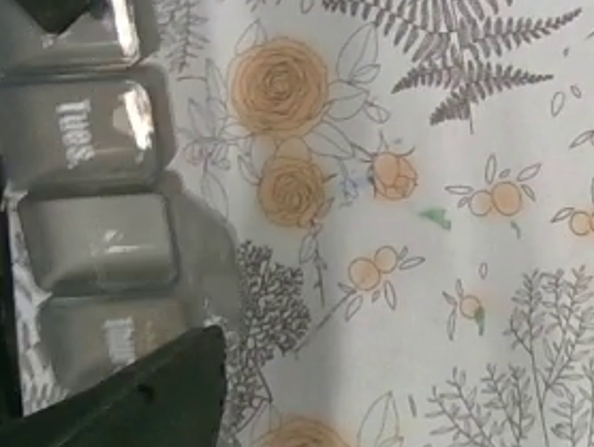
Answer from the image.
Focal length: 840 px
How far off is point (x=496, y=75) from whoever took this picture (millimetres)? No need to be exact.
314 millimetres
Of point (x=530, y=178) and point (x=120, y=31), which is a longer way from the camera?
Point (x=530, y=178)
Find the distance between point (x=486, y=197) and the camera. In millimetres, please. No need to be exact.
311 millimetres
